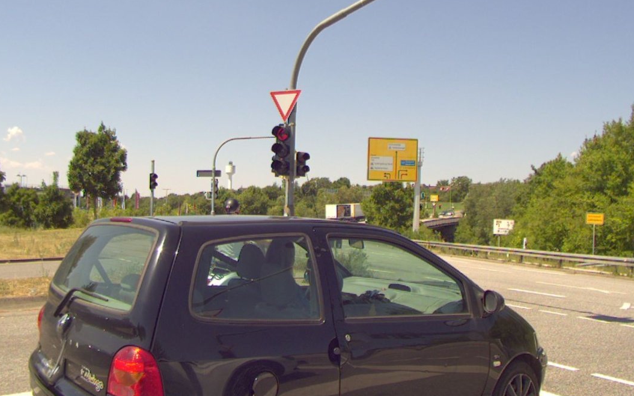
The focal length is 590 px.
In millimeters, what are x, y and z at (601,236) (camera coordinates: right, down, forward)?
(17435, 2314, 38898)

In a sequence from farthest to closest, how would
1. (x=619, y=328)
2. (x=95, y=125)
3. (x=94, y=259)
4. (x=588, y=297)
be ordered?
1. (x=95, y=125)
2. (x=588, y=297)
3. (x=619, y=328)
4. (x=94, y=259)

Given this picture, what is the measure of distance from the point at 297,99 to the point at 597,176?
34.9 metres

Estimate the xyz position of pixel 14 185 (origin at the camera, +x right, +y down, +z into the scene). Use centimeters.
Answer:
(-3269, -128, 6076)

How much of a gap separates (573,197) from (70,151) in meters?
37.9

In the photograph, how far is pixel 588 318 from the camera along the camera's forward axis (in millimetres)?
9692

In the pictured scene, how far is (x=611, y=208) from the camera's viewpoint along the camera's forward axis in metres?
38.6

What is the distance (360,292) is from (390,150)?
47.0 m

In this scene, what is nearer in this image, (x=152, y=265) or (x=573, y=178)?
(x=152, y=265)

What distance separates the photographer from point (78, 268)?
2888 millimetres

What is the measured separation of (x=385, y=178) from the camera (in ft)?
203

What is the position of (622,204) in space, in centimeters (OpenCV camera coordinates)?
(1783, 39, 3718)

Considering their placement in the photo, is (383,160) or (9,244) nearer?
(9,244)

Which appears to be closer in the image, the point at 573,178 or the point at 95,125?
the point at 95,125

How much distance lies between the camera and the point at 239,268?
385 centimetres

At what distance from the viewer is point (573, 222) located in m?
41.9

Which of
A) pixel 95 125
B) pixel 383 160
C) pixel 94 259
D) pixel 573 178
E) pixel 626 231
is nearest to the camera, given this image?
pixel 94 259

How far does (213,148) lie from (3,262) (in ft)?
66.1

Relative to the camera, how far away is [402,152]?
5091 cm

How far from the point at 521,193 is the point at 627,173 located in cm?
3085

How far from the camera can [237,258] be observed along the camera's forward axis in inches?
156

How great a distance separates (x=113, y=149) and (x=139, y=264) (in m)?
44.1

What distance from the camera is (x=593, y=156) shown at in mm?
42729
